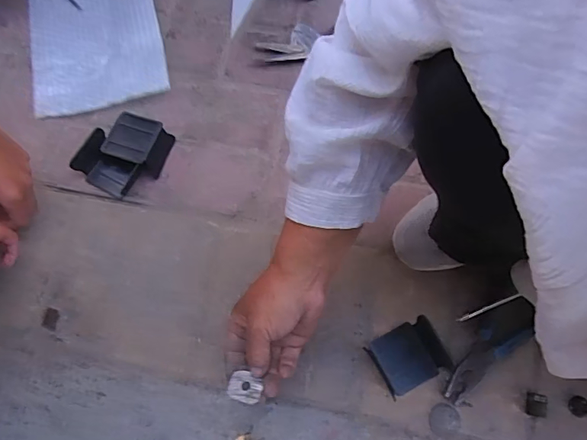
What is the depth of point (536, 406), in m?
0.53
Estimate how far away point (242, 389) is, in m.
0.45
